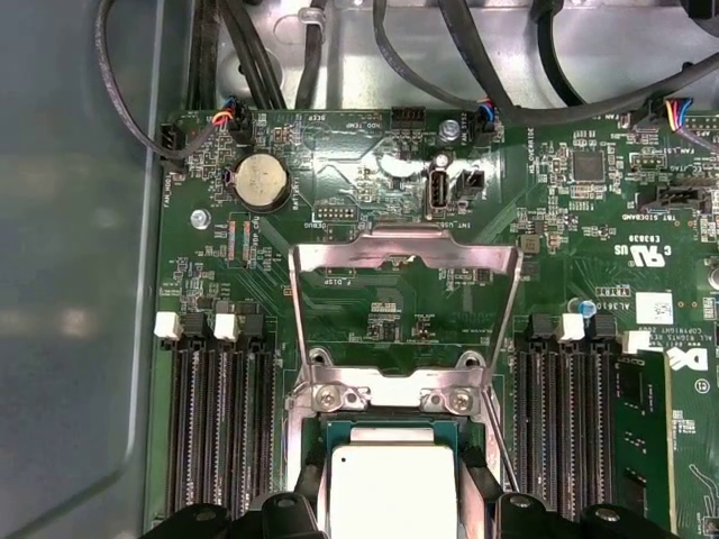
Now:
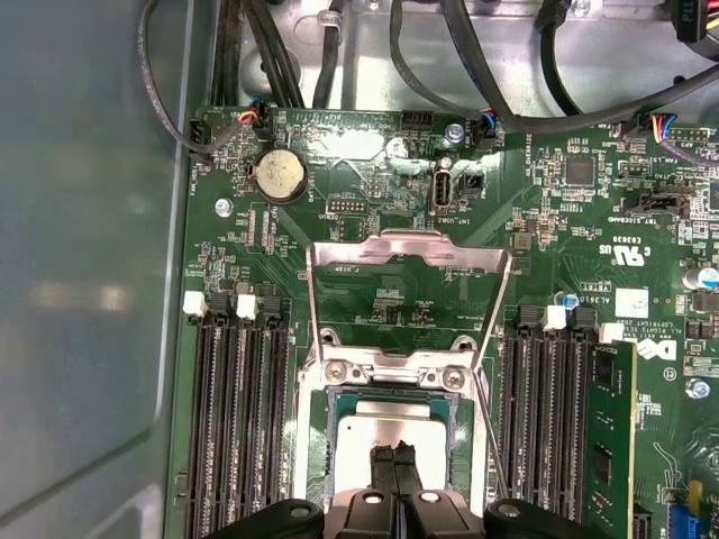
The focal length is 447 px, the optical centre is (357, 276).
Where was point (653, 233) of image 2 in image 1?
[672, 230]
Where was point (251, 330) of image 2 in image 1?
[232, 353]
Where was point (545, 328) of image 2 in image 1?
[561, 339]
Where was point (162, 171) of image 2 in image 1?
[131, 182]
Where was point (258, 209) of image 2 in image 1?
[238, 219]
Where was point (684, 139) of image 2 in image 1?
[700, 128]
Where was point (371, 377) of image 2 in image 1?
[368, 402]
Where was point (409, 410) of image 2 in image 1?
[411, 436]
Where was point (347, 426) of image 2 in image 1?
[341, 457]
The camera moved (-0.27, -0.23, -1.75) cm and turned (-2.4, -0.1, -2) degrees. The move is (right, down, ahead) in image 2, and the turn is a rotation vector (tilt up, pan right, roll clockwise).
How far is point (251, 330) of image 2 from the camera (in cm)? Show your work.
Same point in image 1: (232, 353)
Lens distortion: small
Corrected for the turn = (232, 353) rotated by (2.4, 0.1, 2) degrees = (231, 329)
Shift in x = 231 - 251 = -20 px
Pixels from centre = 231 - 357 = -126 px
Depth = (focal length * move right - pixels from centre * move ahead) / shift = (447 * (-0.27) - (-126) * (-1.75)) / (-20) = (-120.69 - 220.5) / (-20) = -341.19 / (-20) = 17.1 cm
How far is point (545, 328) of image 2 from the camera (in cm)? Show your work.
Same point in image 1: (561, 339)
Lens distortion: small
Corrected for the turn = (561, 339) rotated by (2.4, 0.1, 2) degrees = (559, 327)
Shift in x = 559 - 545 = 14 px
Pixels from centre = 559 - 357 = 202 px
Depth = (focal length * move right - pixels from centre * move ahead) / shift = (447 * (-0.27) - 202 * (-1.75)) / 14 = (-120.69 - (-353.5)) / 14 = 232.81 / 14 = 16.6 cm
